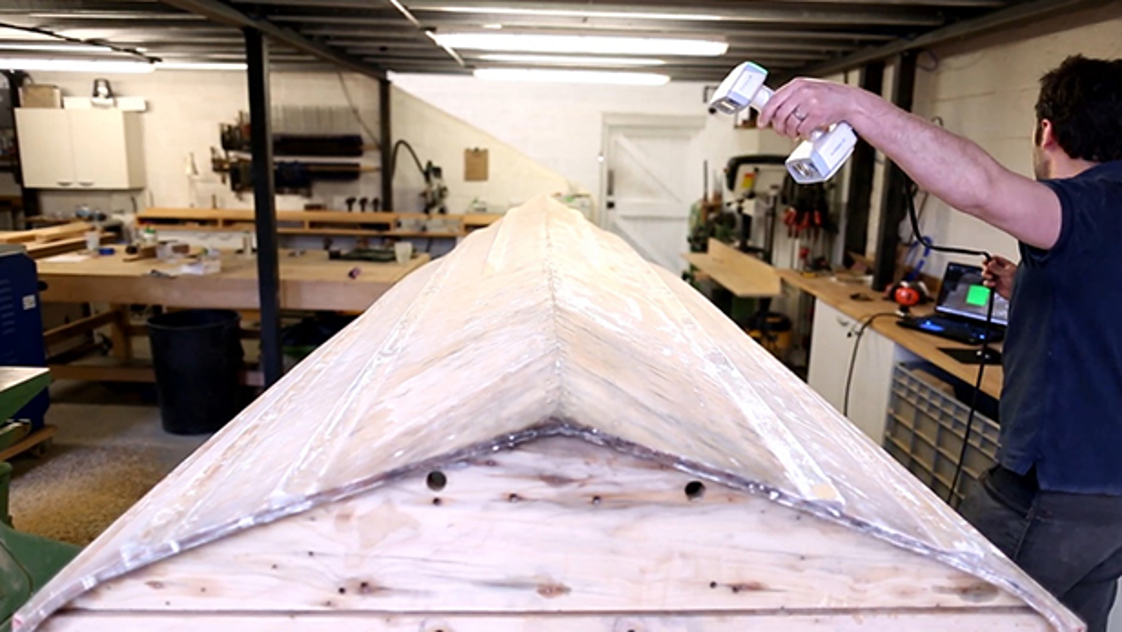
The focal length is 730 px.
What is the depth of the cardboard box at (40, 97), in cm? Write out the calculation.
Edges: (18, 95), (62, 96)
Real size ~ 41.6 cm
Size in pixels = sqrt((62 - 18)**2 + (96 - 95)**2) = 44 px
Depth = focal length * real size / size in pixels = 730 * 41.6 / 44 = 690.2 cm
